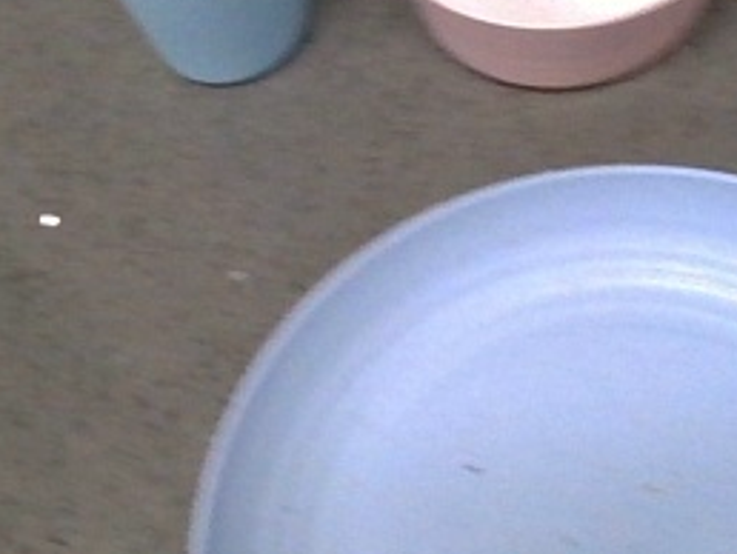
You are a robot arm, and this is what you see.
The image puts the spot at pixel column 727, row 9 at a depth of 39.1cm.
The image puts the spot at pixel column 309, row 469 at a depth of 31.3cm.
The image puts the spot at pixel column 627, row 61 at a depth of 36.9cm.
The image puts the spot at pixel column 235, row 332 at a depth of 35.8cm.
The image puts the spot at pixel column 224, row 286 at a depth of 36.7cm.
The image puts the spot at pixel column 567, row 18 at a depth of 39.3cm.
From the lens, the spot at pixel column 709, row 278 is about 32.5cm away.
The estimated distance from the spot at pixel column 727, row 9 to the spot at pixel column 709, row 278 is 11.4cm.
